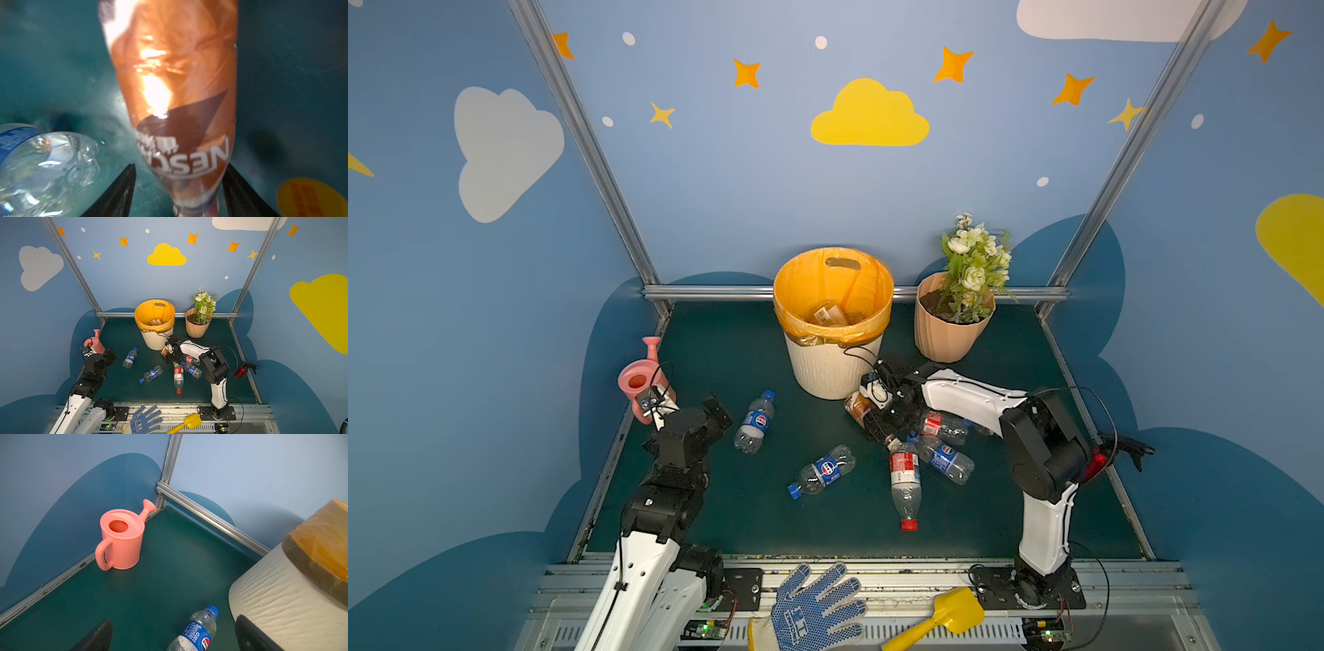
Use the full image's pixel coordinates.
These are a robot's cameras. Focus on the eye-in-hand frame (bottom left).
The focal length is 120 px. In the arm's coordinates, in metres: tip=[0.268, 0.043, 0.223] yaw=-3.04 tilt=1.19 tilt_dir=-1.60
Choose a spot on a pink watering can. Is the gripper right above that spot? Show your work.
Pink watering can: at (122, 544)
Going straight down, the gripper lands at: (135, 650)
Error right in the image: about -0.069 m
Error up in the image: about 0.164 m
Image right, in the arm's axes = (cos(yaw), sin(yaw)) = (cos(-3.04), sin(-3.04)) = (-0.995, -0.101)
Image up, in the arm's axes = (-sin(yaw), cos(yaw)) = (0.101, -0.995)
Move = error right * image right + error up * image up = -0.069 * (-0.995, -0.101) + 0.164 * (0.101, -0.995) = (0.085, -0.156) m
Target = tip + move = (0.268, 0.043) + (0.085, -0.156) = (0.353, -0.113) m
Length of the move = sqrt(0.085^2 + (-0.156)^2) = 0.178 m
Lined up (within 0.02 m)? 0.178 >= 0.02, so no
